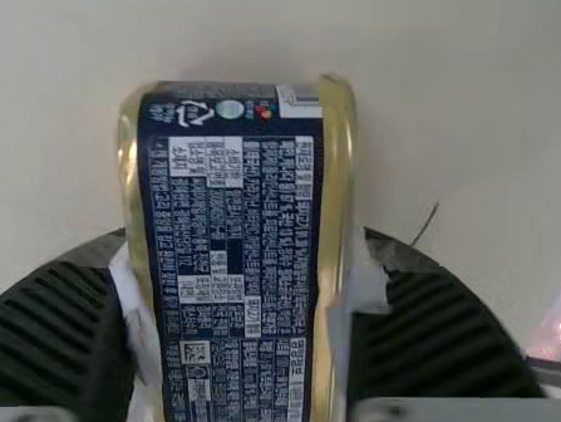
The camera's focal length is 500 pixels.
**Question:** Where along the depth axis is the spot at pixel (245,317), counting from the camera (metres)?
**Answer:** 0.120

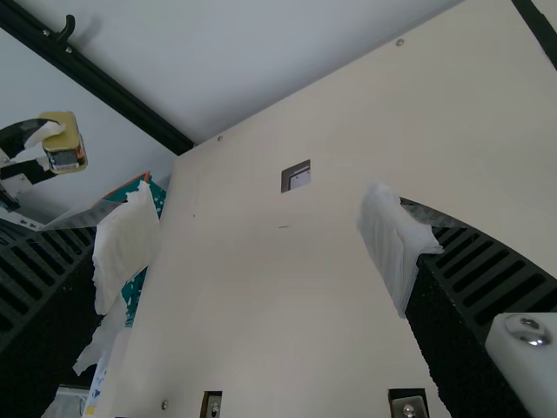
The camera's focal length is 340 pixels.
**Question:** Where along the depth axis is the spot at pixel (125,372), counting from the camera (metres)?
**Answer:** 0.645

